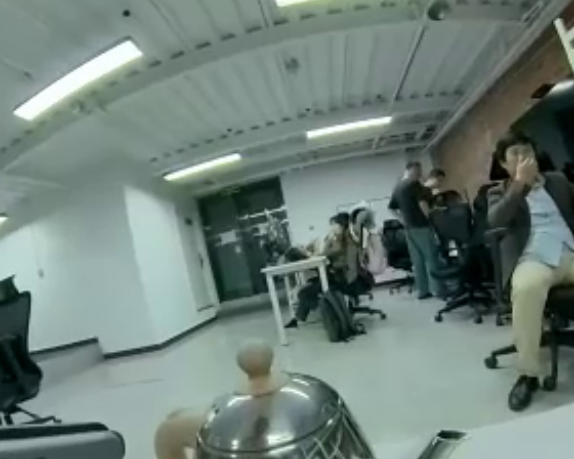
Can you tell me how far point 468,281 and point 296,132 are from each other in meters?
3.193

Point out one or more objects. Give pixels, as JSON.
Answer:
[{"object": "kettle", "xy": [265, 423]}]

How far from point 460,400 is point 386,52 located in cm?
349.9

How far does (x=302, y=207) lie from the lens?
511.7cm

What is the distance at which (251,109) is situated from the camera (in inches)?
163.19

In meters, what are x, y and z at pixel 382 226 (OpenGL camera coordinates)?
(1.507, 0.087, -4.887)

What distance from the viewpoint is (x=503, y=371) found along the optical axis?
121.2cm

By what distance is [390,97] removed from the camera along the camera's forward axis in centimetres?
434.0

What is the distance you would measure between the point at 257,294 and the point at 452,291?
307.1cm

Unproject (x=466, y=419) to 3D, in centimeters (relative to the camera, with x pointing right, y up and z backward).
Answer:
(69.7, -69.3, -91.6)

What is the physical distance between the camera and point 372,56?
3.344m

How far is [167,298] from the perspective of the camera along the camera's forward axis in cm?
430.2

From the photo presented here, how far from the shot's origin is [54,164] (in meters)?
3.835

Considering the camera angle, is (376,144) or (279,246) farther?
(376,144)

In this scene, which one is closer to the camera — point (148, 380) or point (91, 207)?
point (148, 380)

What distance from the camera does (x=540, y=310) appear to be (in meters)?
0.984

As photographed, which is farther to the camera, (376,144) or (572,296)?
(376,144)

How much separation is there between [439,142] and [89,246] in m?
5.714
